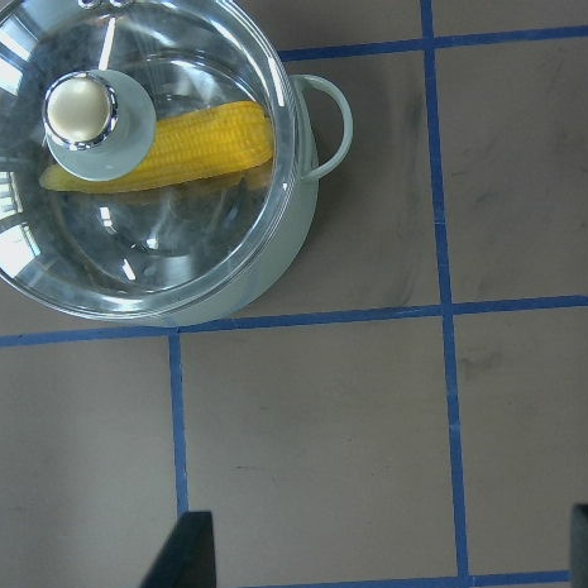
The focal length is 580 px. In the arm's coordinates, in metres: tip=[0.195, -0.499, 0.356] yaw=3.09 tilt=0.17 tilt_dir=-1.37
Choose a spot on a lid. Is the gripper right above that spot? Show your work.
Lid: pixel (67, 82)
Where the gripper would land: (377, 399)
Error right in the image ~ -0.172 m
Error up in the image ~ 0.197 m
Image right, in the arm's axes = (cos(yaw), sin(yaw)) = (cos(3.09), sin(3.09)) = (-0.999, 0.052)
Image up, in the arm's axes = (-sin(yaw), cos(yaw)) = (-0.052, -0.999)
Move = error right * image right + error up * image up = -0.172 * (-0.999, 0.052) + 0.197 * (-0.052, -0.999) = (0.162, -0.206) m
Goal = tip + move = (0.195, -0.499) + (0.162, -0.206) = (0.357, -0.705) m
Distance to move = sqrt(0.162**2 + (-0.206)**2) = 0.262 m
Lined up (within 0.02 m)? 0.262 >= 0.02, so no
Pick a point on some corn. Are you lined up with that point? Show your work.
Corn: pixel (221, 139)
Where the gripper would land: (377, 399)
Error right in the image ~ -0.110 m
Error up in the image ~ 0.199 m
Image right, in the arm's axes = (cos(yaw), sin(yaw)) = (cos(3.09), sin(3.09)) = (-0.999, 0.052)
Image up, in the arm's axes = (-sin(yaw), cos(yaw)) = (-0.052, -0.999)
Move = error right * image right + error up * image up = -0.110 * (-0.999, 0.052) + 0.199 * (-0.052, -0.999) = (0.100, -0.205) m
Goal = tip + move = (0.195, -0.499) + (0.100, -0.205) = (0.295, -0.704) m
Distance to move = sqrt(0.100**2 + (-0.205)**2) = 0.228 m
Lined up (within 0.02 m)? 0.228 >= 0.02, so no
